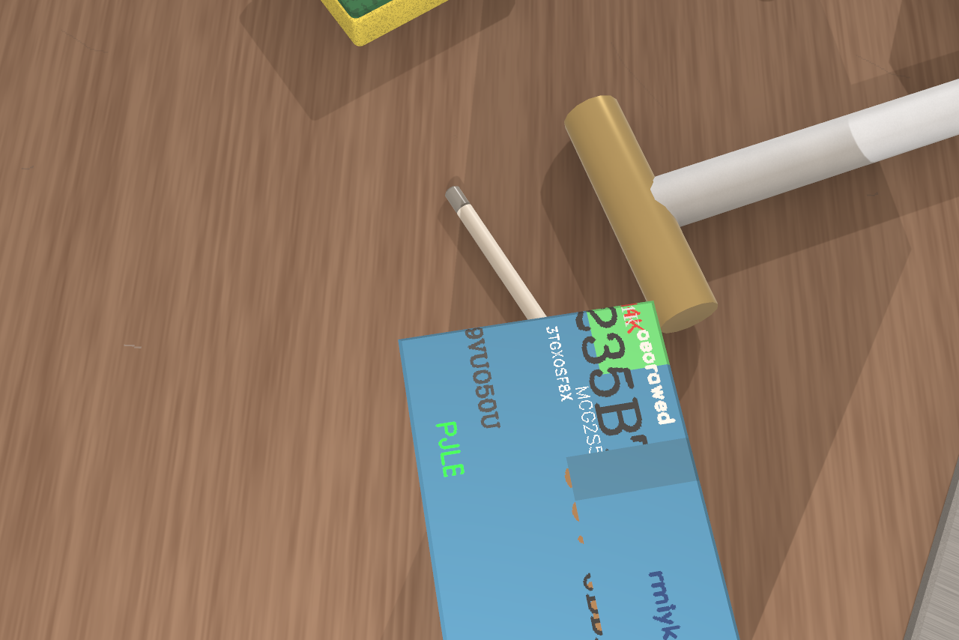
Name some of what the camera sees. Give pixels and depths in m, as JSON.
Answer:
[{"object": "hammer", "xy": [730, 182], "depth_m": 0.459}]

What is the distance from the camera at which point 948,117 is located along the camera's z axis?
47.5 centimetres

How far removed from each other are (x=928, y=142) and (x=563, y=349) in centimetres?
32.7

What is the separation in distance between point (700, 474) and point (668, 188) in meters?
0.125

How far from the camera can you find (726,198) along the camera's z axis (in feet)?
1.513

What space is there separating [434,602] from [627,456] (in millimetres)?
212

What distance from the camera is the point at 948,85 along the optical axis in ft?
1.580

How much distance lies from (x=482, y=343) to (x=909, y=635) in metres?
0.264

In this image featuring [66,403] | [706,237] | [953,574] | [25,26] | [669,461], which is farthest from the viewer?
[25,26]

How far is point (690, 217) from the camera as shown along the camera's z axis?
46.2cm

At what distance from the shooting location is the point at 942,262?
47.2cm

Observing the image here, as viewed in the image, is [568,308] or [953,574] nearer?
[953,574]

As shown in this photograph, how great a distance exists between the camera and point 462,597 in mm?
211

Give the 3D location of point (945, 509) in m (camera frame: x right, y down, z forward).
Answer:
(0.190, 0.077, 0.423)

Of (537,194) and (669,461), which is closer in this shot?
(669,461)

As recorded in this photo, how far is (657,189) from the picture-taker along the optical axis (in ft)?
1.495

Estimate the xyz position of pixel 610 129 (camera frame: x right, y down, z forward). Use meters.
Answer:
(0.059, -0.086, 0.466)

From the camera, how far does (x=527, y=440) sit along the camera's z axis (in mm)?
224
